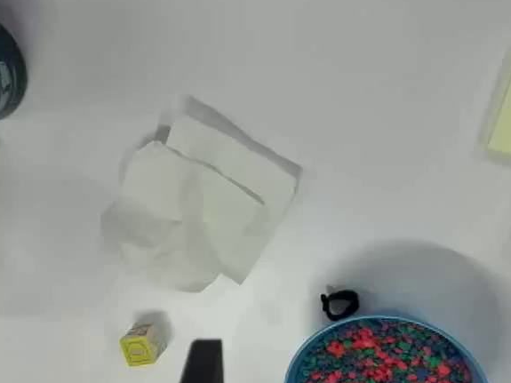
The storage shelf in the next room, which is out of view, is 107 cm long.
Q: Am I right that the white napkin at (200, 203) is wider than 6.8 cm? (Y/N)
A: Y
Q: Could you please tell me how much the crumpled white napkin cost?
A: Sorry, the photo can't show that.
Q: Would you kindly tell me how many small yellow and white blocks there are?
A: Just one.
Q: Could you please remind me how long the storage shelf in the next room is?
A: The storage shelf in the next room is 107 cm long.
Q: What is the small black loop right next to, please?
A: The blue-rimmed bowl.
